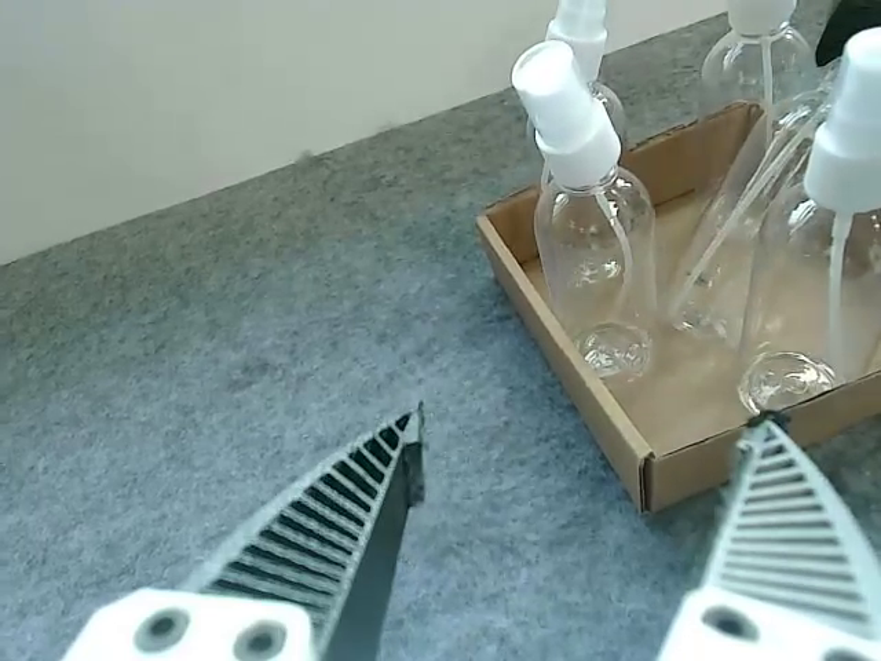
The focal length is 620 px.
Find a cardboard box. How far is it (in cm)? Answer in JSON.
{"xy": [668, 433], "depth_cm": 24.3}
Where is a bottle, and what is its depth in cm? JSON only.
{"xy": [595, 214], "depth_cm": 20.8}
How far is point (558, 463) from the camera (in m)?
0.247
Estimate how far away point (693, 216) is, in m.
0.318
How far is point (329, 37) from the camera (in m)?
0.410
